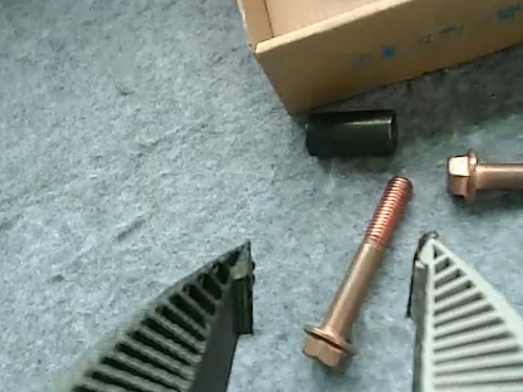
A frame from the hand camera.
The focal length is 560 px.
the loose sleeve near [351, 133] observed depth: 0.22m
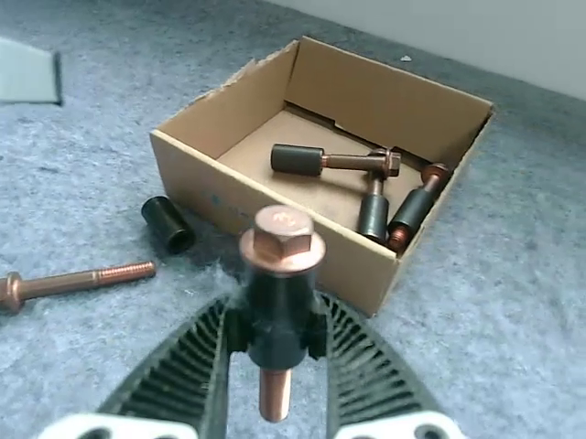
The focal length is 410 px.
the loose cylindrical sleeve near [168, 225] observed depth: 0.23m
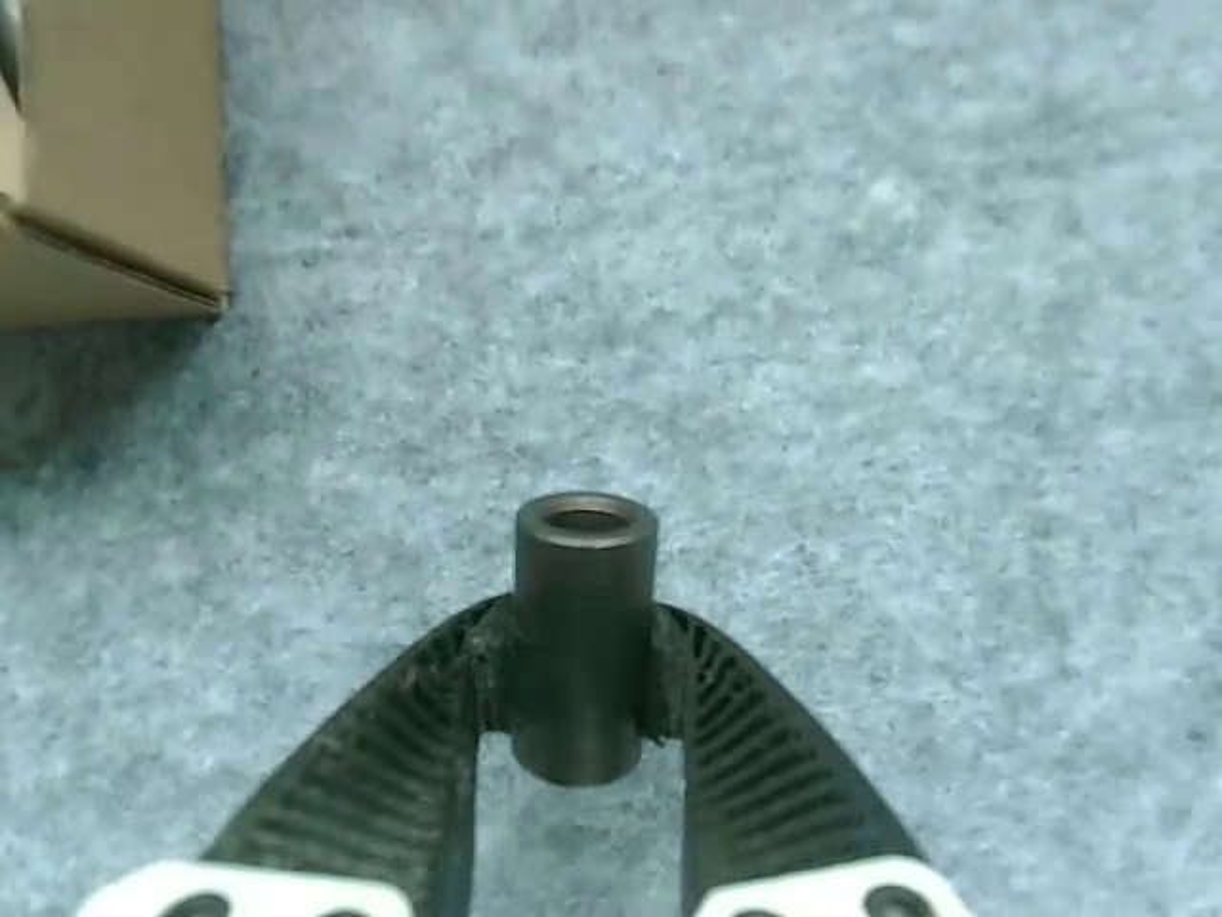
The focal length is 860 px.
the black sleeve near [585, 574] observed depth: 0.11m
